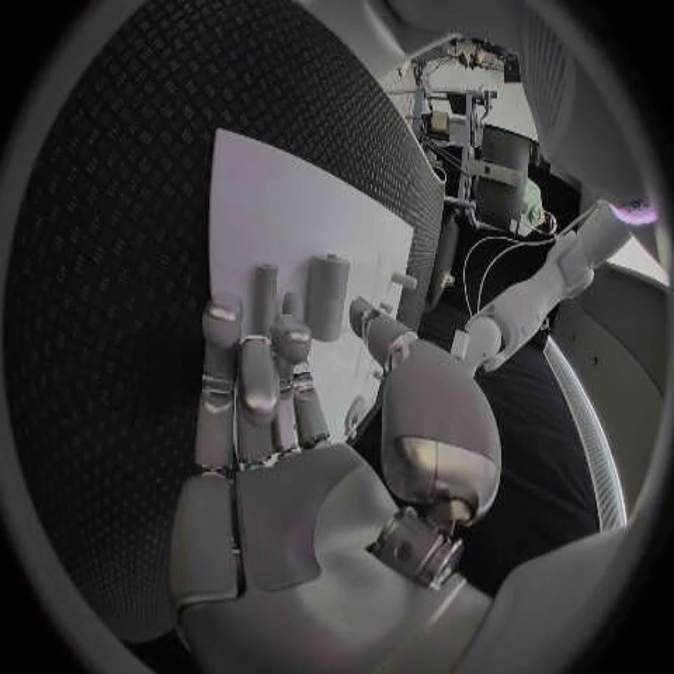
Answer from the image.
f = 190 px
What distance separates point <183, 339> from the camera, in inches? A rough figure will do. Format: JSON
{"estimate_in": 4}
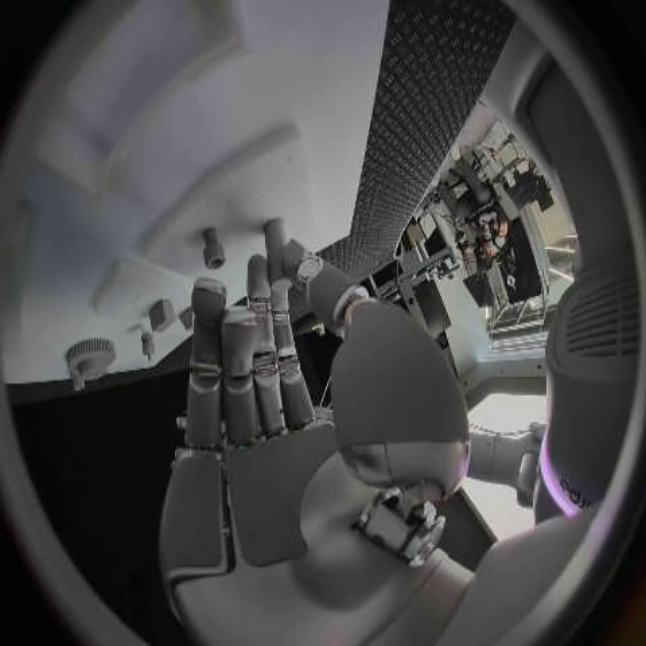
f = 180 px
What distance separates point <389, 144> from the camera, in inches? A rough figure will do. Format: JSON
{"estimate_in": 5}
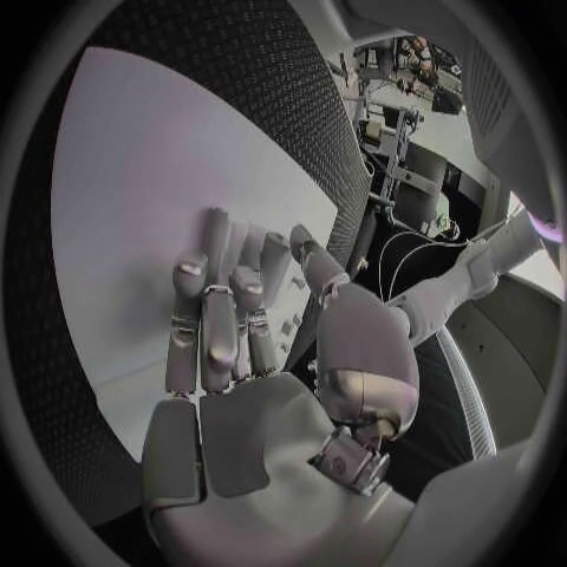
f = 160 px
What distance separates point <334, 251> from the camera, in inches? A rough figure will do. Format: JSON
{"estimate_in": 17}
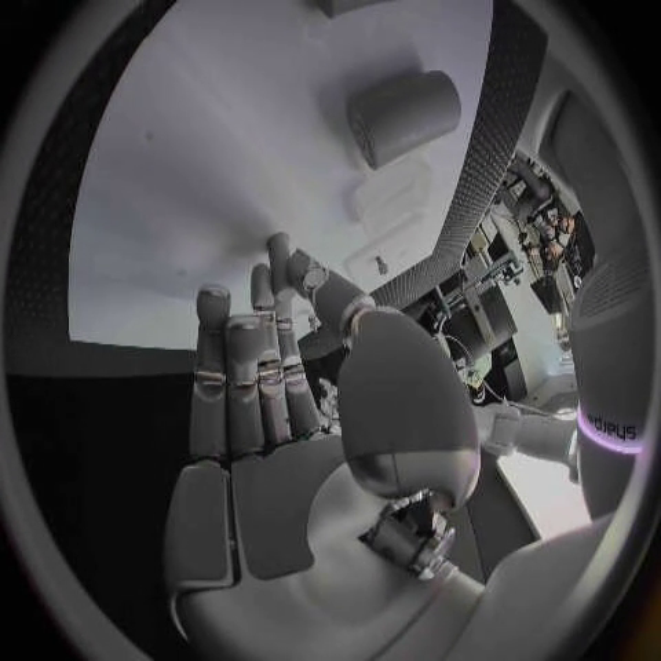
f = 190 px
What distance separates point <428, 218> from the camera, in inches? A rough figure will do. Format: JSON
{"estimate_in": 8}
